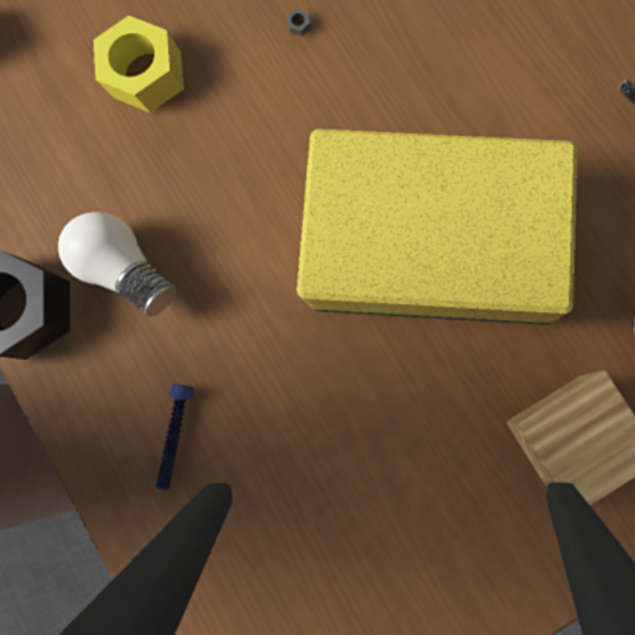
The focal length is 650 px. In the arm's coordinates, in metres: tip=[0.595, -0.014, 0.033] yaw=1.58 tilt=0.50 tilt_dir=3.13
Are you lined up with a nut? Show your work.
Nut: at (40, 310)
Spot straight below the gripper: (404, 454)
Gap right in the image ≈ -0.145 m
Gap up in the image ≈ 0.058 m
Image right, in the arm's axes = (cos(yaw), sin(yaw)) = (cos(1.58), sin(1.58)) = (-0.009, 1.000)
Image up, in the arm's axes = (-sin(yaw), cos(yaw)) = (-1.000, -0.009)
Move = gap right * image right + gap up * image up = -0.145 * (-0.009, 1.000) + 0.058 * (-1.000, -0.009) = (-0.057, -0.146) m
Target = tip + move = (0.595, -0.014) + (-0.057, -0.146) = (0.538, -0.160) m
Distance to move = sqrt((-0.057)^2 + (-0.146)^2) = 0.157 m
Lined up (within 0.02 m)? 0.157 >= 0.02, so no
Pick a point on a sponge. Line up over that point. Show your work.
Sponge: at (439, 226)
Spot straight below the gripper: (404, 454)
Gap right in the image ≈ 0.016 m
Gap up in the image ≈ 0.087 m
Image right, in the arm's axes = (cos(yaw), sin(yaw)) = (cos(1.58), sin(1.58)) = (-0.009, 1.000)
Image up, in the arm's axes = (-sin(yaw), cos(yaw)) = (-1.000, -0.009)
Move = gap right * image right + gap up * image up = 0.016 * (-0.009, 1.000) + 0.087 * (-1.000, -0.009) = (-0.087, 0.015) m
Target = tip + move = (0.595, -0.014) + (-0.087, 0.015) = (0.508, 0.001) m
Distance to move = sqrt((-0.087)^2 + 0.015^2) = 0.088 m
Lined up before moving (within 0.02 m)? 0.088 >= 0.02, so no
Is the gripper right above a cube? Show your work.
Cube: at (585, 437)
Spot straight below the gripper: (404, 454)
Gap right in the image ≈ 0.067 m
Gap up in the image ≈ 0.008 m
Image right, in the arm's axes = (cos(yaw), sin(yaw)) = (cos(1.58), sin(1.58)) = (-0.009, 1.000)
Image up, in the arm's axes = (-sin(yaw), cos(yaw)) = (-1.000, -0.009)
Move = gap right * image right + gap up * image up = 0.067 * (-0.009, 1.000) + 0.008 * (-1.000, -0.009) = (-0.009, 0.067) m
Target = tip + move = (0.595, -0.014) + (-0.009, 0.067) = (0.586, 0.053) m
Distance to move = sqrt((-0.009)^2 + 0.067^2) = 0.068 m
Lined up (within 0.02 m)? 0.068 >= 0.02, so no
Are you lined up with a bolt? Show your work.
Bolt: at (173, 434)
Spot straight below the gripper: (404, 454)
Gap right in the image ≈ -0.094 m
Gap up in the image ≈ 0.009 m
Image right, in the arm's axes = (cos(yaw), sin(yaw)) = (cos(1.58), sin(1.58)) = (-0.009, 1.000)
Image up, in the arm's axes = (-sin(yaw), cos(yaw)) = (-1.000, -0.009)
Move = gap right * image right + gap up * image up = -0.094 * (-0.009, 1.000) + 0.009 * (-1.000, -0.009) = (-0.008, -0.094) m
Target = tip + move = (0.595, -0.014) + (-0.008, -0.094) = (0.587, -0.108) m
Distance to move = sqrt((-0.008)^2 + (-0.094)^2) = 0.094 m
Lined up (within 0.02 m)? 0.094 >= 0.02, so no
